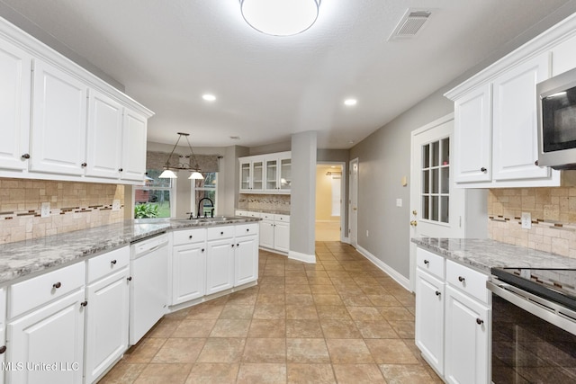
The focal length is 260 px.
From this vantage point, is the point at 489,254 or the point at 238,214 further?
the point at 238,214

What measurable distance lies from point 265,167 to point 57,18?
4.26m

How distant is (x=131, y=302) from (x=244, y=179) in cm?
452

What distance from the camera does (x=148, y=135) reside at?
17.9 ft

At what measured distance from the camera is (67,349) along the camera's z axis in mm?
1376

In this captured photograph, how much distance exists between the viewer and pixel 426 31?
6.03 ft

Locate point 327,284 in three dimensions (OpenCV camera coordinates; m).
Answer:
(0.54, 1.29, 3.60)

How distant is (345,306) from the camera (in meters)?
2.90

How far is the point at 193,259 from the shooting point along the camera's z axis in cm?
275

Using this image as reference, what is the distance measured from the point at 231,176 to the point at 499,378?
5.84m

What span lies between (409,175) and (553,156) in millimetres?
2260

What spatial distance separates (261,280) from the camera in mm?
3752

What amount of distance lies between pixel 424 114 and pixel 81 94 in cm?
339

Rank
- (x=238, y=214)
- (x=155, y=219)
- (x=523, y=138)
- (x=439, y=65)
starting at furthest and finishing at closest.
(x=238, y=214), (x=155, y=219), (x=439, y=65), (x=523, y=138)

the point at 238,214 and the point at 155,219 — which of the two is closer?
the point at 155,219

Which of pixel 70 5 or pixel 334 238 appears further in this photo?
pixel 334 238

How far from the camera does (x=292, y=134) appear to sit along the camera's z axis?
5.06 m

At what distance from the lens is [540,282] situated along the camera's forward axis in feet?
3.54

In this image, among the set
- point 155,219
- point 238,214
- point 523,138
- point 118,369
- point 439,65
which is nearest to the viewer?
point 523,138

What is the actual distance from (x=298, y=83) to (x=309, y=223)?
104 inches

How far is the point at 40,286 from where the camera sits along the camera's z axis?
1.21 m

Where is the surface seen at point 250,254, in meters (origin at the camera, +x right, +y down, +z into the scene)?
(-0.49, 0.81, 3.38)

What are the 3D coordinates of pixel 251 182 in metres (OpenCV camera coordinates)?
(-0.86, -0.23, 6.12)
